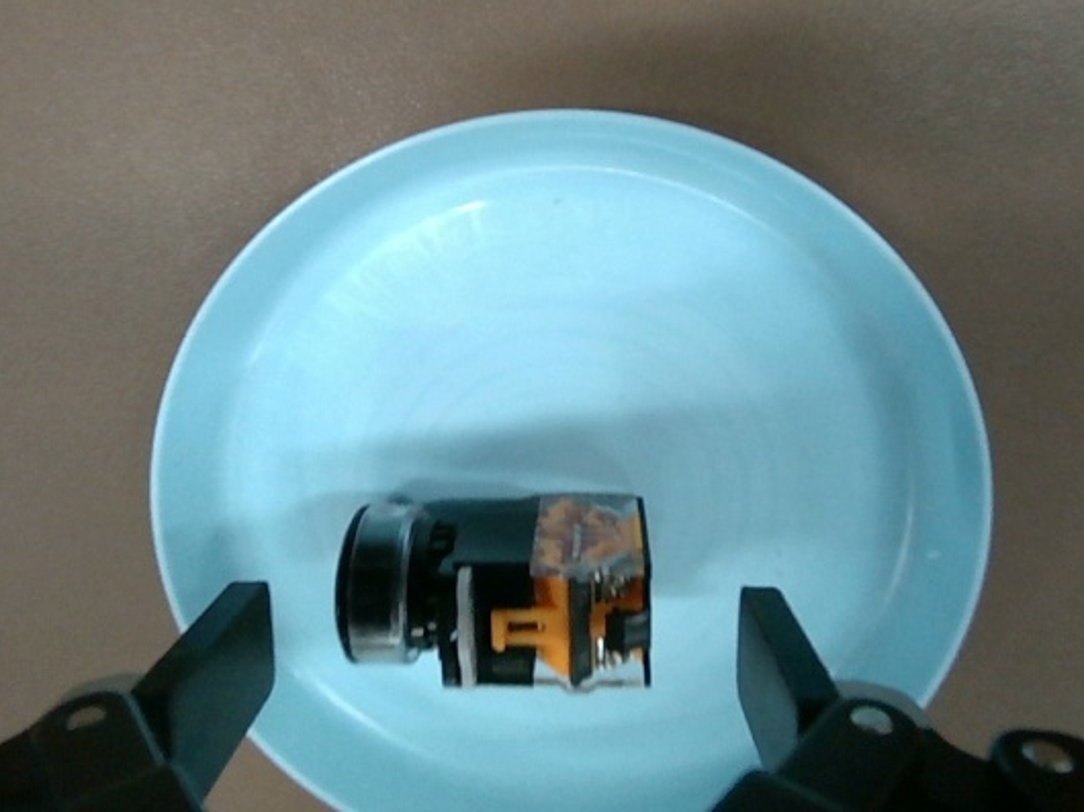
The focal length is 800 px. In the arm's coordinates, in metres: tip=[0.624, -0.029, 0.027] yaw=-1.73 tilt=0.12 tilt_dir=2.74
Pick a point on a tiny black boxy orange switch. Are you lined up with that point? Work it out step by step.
Tiny black boxy orange switch: at (502, 596)
Where the gripper would land: (504, 629)
Error right in the image ≈ 0.000 m
Error up in the image ≈ 0.007 m
Image right, in the arm's axes = (cos(yaw), sin(yaw)) = (cos(-1.73), sin(-1.73)) = (-0.159, -0.987)
Image up, in the arm's axes = (-sin(yaw), cos(yaw)) = (0.987, -0.159)
Move = error right * image right + error up * image up = 0.000 * (-0.159, -0.987) + 0.007 * (0.987, -0.159) = (0.007, -0.001) m
Goal = tip + move = (0.624, -0.029) + (0.007, -0.001) = (0.631, -0.030) m
Length of the move = sqrt(0.007^2 + (-0.001)^2) = 0.007 m
Lined up (within 0.02 m)? 0.007 < 0.02, so yes
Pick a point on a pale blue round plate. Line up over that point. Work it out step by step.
Pale blue round plate: at (712, 322)
Where the gripper would land: (504, 629)
Error right in the image ≈ 0.045 m
Error up in the image ≈ 0.059 m
Image right, in the arm's axes = (cos(yaw), sin(yaw)) = (cos(-1.73), sin(-1.73)) = (-0.159, -0.987)
Image up, in the arm's axes = (-sin(yaw), cos(yaw)) = (0.987, -0.159)
Move = error right * image right + error up * image up = 0.045 * (-0.159, -0.987) + 0.059 * (0.987, -0.159) = (0.051, -0.054) m
Goal = tip + move = (0.624, -0.029) + (0.051, -0.054) = (0.675, -0.083) m
Length of the move = sqrt(0.051^2 + (-0.054)^2) = 0.074 m
Lined up already (within 0.02 m)? 0.074 >= 0.02, so no
